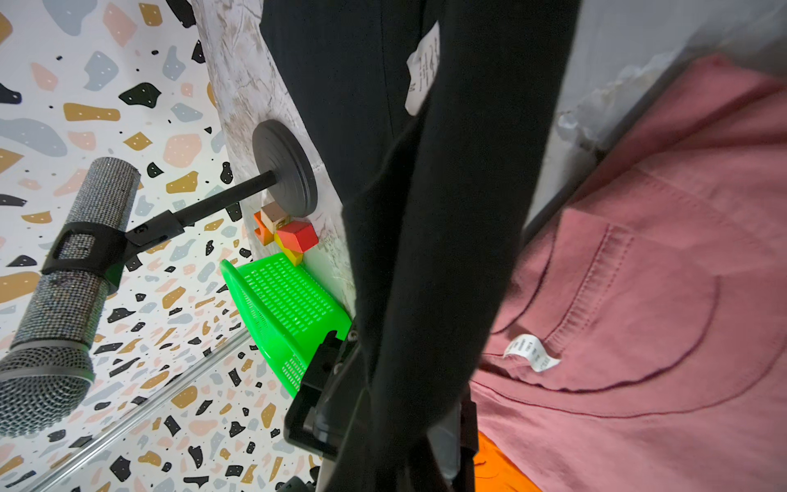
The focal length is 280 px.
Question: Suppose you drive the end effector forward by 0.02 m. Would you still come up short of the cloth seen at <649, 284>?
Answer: yes

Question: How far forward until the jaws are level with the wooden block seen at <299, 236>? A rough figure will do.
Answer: The axial distance from the jaws to the wooden block seen at <299, 236> is 0.26 m.

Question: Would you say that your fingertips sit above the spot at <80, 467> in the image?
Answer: Yes.

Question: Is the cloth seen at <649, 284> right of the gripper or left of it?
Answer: Relative to my fingers, the cloth seen at <649, 284> is on my right.

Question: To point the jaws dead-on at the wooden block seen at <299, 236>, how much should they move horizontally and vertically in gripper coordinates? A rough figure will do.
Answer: The in-plane displacement from the gripper axis to the wooden block seen at <299, 236> amounts to 0.12 m to the left and 0.07 m down.

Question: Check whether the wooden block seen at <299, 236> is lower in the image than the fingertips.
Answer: No.

